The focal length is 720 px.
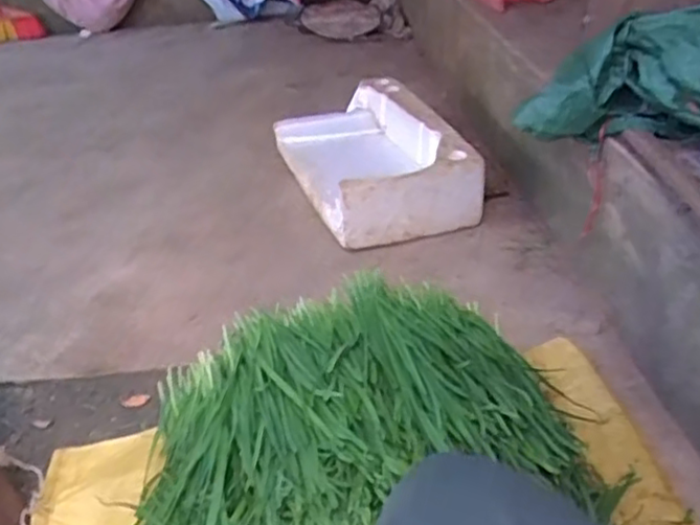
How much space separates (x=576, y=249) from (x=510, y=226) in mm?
249

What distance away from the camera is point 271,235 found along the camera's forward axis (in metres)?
1.70

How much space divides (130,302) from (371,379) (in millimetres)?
778

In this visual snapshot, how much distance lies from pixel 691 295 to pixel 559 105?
0.39 meters

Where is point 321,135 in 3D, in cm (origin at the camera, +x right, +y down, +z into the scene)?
(-8.0, -35.9, 202.1)

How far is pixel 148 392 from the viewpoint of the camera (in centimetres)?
128.8

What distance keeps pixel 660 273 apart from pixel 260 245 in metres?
0.88

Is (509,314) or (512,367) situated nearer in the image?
(512,367)

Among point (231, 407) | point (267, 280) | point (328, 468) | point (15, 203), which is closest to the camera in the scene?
point (328, 468)

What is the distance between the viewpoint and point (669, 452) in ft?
3.59

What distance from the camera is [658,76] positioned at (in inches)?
44.88

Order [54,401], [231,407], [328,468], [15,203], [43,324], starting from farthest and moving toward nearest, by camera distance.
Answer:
[15,203]
[43,324]
[54,401]
[231,407]
[328,468]

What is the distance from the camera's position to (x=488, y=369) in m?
0.97

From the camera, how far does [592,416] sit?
1.08 metres

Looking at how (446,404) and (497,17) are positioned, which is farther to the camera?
(497,17)

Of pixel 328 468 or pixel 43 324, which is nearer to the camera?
pixel 328 468

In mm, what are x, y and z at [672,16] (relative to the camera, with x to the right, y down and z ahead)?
(514, -393, 1135)

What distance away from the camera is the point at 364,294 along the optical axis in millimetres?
1015

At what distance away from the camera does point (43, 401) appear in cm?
130.1

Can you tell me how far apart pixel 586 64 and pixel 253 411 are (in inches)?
30.97

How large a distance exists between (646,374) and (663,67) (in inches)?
19.59

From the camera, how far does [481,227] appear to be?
1703 millimetres

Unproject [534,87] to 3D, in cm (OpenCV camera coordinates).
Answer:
(43.2, -41.1, 167.6)
